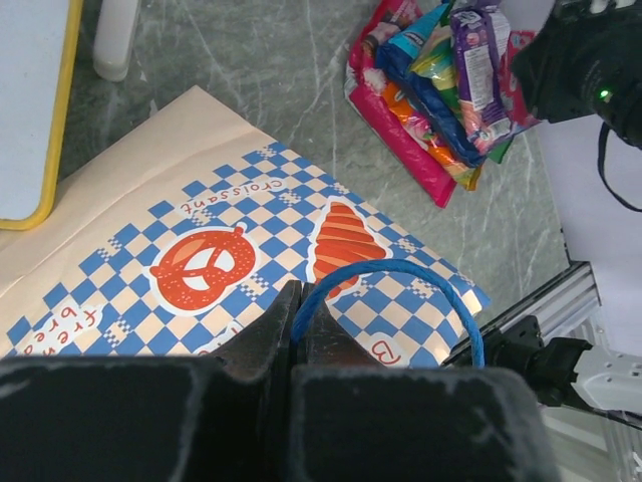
1. Can you tell me whether point (82, 122) or point (634, 296) is closer to the camera?
A. point (634, 296)
B. point (82, 122)
B
2. Can you tell me whether point (599, 403) or point (461, 246) is closer to the camera?
A. point (461, 246)
B. point (599, 403)
B
3. Can you tell me whether point (210, 50) or point (536, 173) is closer to the camera?
A. point (536, 173)
B. point (210, 50)
B
4. need distance point (461, 246) to point (307, 51)
A. 354mm
B. 177mm
A
